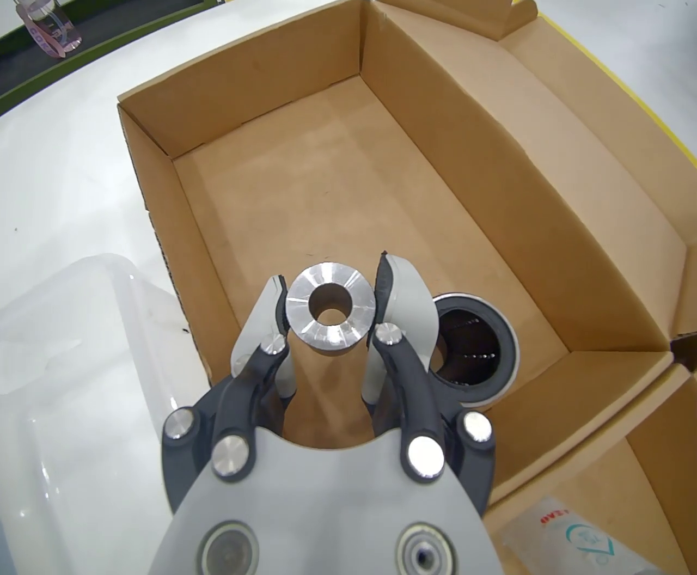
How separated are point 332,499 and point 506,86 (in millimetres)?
279

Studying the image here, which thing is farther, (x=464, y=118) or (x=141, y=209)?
(x=141, y=209)

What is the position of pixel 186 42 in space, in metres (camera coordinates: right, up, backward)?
(-0.183, 0.280, -0.285)

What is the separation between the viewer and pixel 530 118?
17.4 cm

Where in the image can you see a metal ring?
(351,327)

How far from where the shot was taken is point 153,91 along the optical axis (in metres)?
0.180

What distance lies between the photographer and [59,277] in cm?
10.5

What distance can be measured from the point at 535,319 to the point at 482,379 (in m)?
0.102

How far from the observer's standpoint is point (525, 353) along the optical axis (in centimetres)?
17.7

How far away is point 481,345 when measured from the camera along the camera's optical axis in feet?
0.424

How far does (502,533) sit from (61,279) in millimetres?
274

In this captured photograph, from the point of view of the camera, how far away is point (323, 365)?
18.2 cm

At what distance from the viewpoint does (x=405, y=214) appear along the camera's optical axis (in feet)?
0.686

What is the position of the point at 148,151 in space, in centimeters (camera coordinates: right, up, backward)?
(-14.8, 9.7, -19.2)

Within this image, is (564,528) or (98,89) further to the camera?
(98,89)

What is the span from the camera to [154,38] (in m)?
0.291

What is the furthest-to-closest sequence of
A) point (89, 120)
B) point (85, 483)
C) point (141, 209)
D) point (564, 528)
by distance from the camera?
point (89, 120)
point (141, 209)
point (85, 483)
point (564, 528)

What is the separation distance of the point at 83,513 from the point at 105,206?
0.249 m
